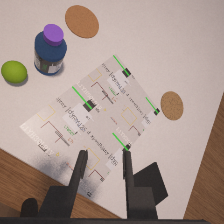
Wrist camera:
Relative to the gripper, how far over to the left or right is the ball at column 14, row 72?
(A) right: 17 centimetres
(B) left: 17 centimetres
Answer: B
tcp to the coaster at column 81, row 21 along the approach axis, how far
(A) 35 centimetres
(B) 11 centimetres
(C) 17 centimetres
(D) 24 centimetres
Answer: A
Along the gripper's pointing direction, how far is the fingertip plane from the sheet of paper at column 94, row 121?
(A) 23 centimetres
(B) 41 centimetres
Answer: A
From the wrist camera's point of view, how high or low is the ball at column 14, row 72 relative to the gripper's aim?
(A) down: 4 centimetres
(B) up: 4 centimetres
Answer: B
Which way should I jog the tool to line it up with the bottle at column 49, row 50, left or right?
(A) left
(B) right
Answer: A
Looking at the gripper, is the tile at column 152, row 180 off to its left or its right?
(A) right
(B) left
Answer: A
